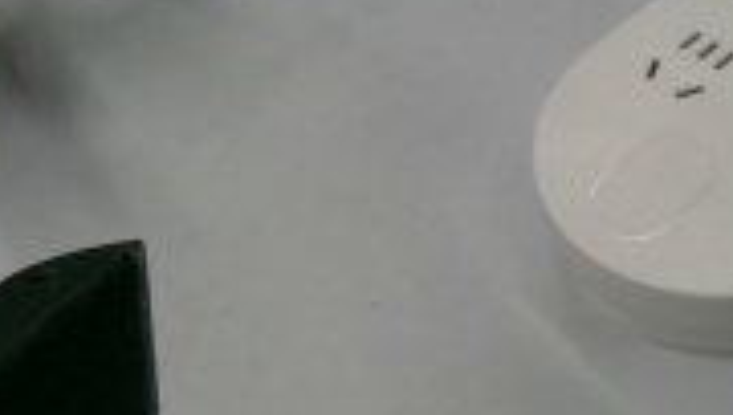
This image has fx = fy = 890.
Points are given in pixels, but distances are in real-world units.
How far is point (2, 217) away from point (531, 266)?
Answer: 204 millimeters.
Please verify whether the lens is less than 400 millimeters from point (409, 282).
Answer: Yes.
Is it the case that point (531, 266) is closer to the camera than point (303, 10)?
Answer: Yes.
Find the distance between point (352, 201) and the camera.
Answer: 290 millimeters.
If I'm looking through this camera, how far away is point (250, 319)?
Answer: 276 millimeters.
how far point (678, 172) from point (352, 201)
Answer: 111 millimeters.
In terms of distance to the camera, which is greater: point (678, 172) or point (2, 217)?
Answer: Point (2, 217).
what's the real distance point (409, 282) to point (303, 10)
Answer: 145 millimeters.
